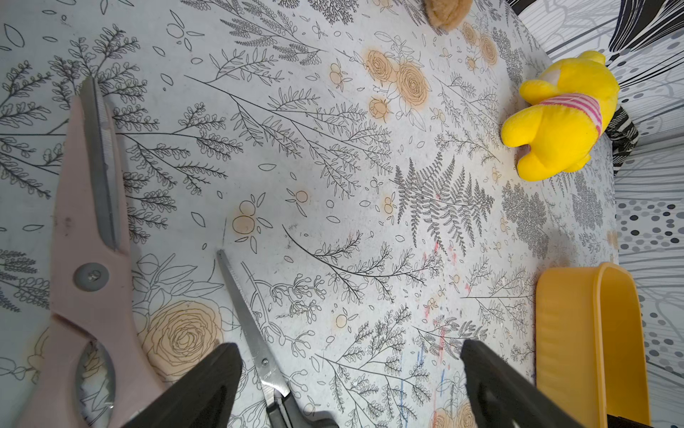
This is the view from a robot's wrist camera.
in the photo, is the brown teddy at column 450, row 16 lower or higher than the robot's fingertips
Higher
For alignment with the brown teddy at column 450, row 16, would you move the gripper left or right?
Right
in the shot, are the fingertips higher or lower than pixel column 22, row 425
Higher
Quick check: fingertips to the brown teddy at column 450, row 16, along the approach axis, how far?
24.1 cm
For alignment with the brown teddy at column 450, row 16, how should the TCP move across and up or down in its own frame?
Right: 10.6 cm, up: 14.6 cm
